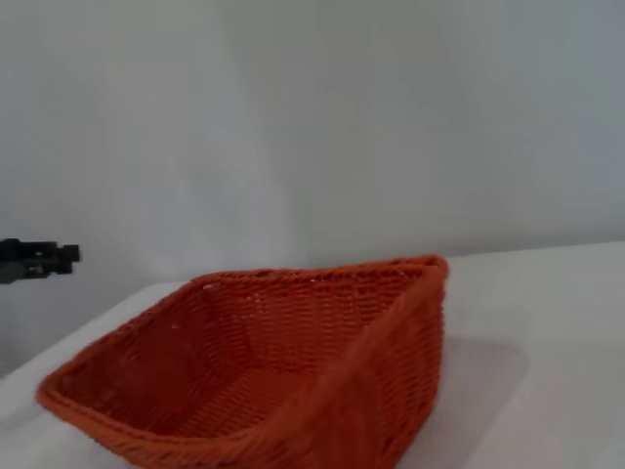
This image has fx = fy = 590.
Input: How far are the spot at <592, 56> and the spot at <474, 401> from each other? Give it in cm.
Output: That's roughly 29.4 cm.
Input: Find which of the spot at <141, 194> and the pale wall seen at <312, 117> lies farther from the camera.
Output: That's the spot at <141, 194>.
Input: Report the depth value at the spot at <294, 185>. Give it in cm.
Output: 71.4 cm.
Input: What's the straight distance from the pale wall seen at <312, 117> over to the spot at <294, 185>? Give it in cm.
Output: I get 9.5 cm.
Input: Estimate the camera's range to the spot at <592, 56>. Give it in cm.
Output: Around 47.9 cm.
